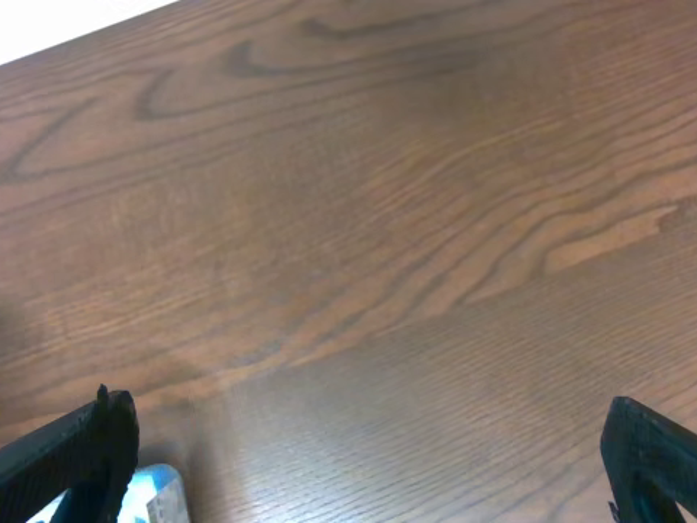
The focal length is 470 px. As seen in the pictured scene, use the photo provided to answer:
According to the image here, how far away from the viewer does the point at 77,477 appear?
7.9 cm

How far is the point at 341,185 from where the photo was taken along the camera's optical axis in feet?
1.319

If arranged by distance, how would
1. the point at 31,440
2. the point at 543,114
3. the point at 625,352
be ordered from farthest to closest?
the point at 543,114 → the point at 625,352 → the point at 31,440

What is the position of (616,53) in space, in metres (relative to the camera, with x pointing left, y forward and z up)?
(-0.234, 0.397, 0.182)

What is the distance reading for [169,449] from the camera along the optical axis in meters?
0.385

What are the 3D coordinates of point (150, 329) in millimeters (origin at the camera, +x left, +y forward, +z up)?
(165, 400, -56)

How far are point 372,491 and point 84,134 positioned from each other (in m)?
0.394

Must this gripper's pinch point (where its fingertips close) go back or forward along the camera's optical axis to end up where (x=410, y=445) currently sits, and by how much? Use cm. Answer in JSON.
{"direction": "forward", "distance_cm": 27.4}

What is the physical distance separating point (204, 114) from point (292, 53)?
96 mm

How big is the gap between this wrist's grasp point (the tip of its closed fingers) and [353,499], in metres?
0.311

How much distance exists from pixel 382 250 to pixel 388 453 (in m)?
0.162

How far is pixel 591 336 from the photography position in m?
0.367

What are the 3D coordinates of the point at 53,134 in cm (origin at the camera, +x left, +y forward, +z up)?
(26.6, 43.3, 11.5)

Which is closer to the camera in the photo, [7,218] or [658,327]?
[658,327]

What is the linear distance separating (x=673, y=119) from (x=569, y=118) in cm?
8.7

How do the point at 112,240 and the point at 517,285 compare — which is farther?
the point at 112,240

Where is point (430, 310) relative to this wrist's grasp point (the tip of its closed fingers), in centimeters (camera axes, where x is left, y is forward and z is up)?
(-6.3, 28.6, -0.5)

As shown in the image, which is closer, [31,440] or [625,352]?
[31,440]

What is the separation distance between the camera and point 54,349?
406 mm

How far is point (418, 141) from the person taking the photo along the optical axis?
1.316 ft

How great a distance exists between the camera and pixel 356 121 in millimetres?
409

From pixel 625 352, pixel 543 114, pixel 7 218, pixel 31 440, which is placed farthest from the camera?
pixel 7 218

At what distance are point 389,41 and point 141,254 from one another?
286mm

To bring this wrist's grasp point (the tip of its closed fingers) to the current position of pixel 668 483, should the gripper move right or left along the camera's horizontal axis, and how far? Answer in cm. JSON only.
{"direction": "right", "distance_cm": 4.6}

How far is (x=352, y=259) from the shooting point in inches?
15.45

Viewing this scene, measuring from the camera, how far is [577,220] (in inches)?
14.95

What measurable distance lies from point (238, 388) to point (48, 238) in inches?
8.45
